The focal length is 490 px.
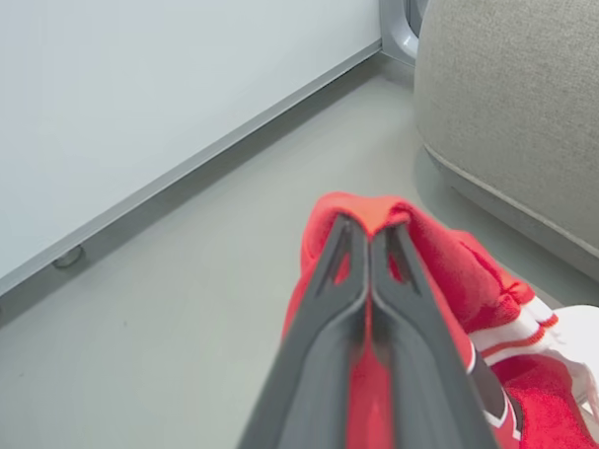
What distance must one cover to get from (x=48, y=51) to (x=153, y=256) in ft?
0.911

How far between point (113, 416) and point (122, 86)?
346 millimetres

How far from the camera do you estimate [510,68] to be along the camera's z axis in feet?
1.199

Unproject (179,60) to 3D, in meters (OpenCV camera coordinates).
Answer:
(-0.134, -0.186, 0.548)

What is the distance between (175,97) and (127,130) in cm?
6.6

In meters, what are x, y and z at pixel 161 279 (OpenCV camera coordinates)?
(-0.168, 0.067, 0.618)

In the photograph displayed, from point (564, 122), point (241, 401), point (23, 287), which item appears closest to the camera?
point (564, 122)

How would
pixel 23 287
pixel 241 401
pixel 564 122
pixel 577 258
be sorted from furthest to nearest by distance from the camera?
pixel 23 287 > pixel 241 401 > pixel 577 258 > pixel 564 122

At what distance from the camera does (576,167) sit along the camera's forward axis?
36.5 cm

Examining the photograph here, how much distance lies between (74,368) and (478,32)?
1.783ft

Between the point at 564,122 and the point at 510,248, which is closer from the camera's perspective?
the point at 564,122

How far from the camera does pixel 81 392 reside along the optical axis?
545 mm

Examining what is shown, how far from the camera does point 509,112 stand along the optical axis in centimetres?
38.7

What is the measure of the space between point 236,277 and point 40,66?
302 millimetres

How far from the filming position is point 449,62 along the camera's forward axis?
1.375 ft

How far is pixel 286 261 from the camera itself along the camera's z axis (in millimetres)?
599

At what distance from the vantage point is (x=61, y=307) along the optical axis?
24.42 inches

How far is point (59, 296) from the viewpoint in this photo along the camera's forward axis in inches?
24.82

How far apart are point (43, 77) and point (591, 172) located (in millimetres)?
498

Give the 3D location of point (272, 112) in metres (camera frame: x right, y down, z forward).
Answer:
(-0.036, -0.161, 0.680)

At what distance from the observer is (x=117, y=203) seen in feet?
1.969

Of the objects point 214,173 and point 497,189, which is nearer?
point 497,189

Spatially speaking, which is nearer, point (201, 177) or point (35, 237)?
point (35, 237)
